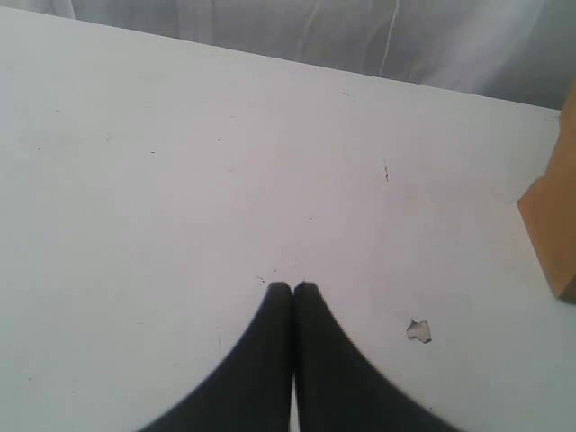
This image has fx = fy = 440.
Is the distance from the camera to the bag at (549,234) smaller than the distance from the camera to the small torn scrap at (418,331)? Yes or no?

No

Relative to the camera, is the spot at pixel (58,85) nearer than the spot at pixel (357,338)? Yes or no?

No

In this photo, does the spot at pixel (316,43) lie less than 200 cm from the point the shot was taken from? Yes or no?

Yes

Estimate the camera's range to the spot at pixel (223,354). No need to be exact.

33 cm

Distance, the small torn scrap at (418,331) to the bag at (549,234)? No need to be exact.

18 cm

Give an estimate of the distance between the spot at pixel (58,85) and the spot at pixel (223,354). No need to be exact.

44 cm

